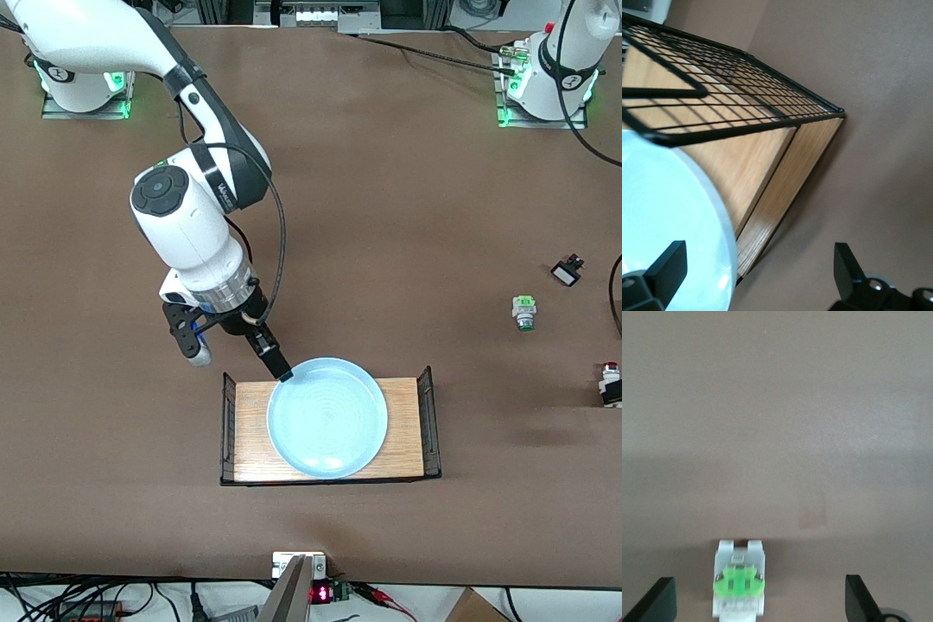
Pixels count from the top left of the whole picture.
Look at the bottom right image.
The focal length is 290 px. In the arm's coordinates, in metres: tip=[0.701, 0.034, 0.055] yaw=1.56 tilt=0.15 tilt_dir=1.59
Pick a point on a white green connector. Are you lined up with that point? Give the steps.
White green connector: pixel (737, 588)
Going straight down, the gripper lands at: (756, 551)
Error right in the picture ~ -0.016 m
Error up in the picture ~ -0.023 m
Picture right, in the arm's axes = (cos(yaw), sin(yaw)) = (cos(1.56), sin(1.56)) = (0.011, 1.000)
Picture up, in the arm's axes = (-sin(yaw), cos(yaw)) = (-1.000, 0.011)
Move = error right * picture right + error up * picture up = -0.016 * (0.011, 1.000) + (-0.023) * (-1.000, 0.011) = (0.023, -0.016) m
New position = tip + move = (0.701, 0.034) + (0.023, -0.016) = (0.724, 0.018) m
Length of the move = sqrt(0.023**2 + (-0.016)**2) = 0.028 m
Lined up (within 0.02 m)? 0.028 >= 0.02, so no
